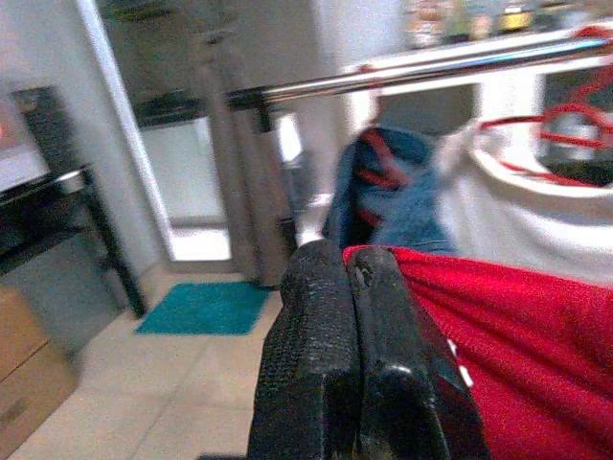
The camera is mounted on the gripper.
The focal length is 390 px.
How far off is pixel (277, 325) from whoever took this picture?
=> 70 mm
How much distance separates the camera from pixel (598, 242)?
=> 401 mm
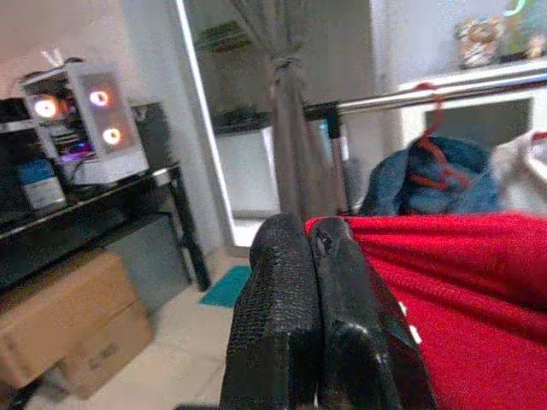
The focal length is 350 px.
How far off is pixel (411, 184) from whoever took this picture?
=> 512 mm
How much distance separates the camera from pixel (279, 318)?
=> 58 mm
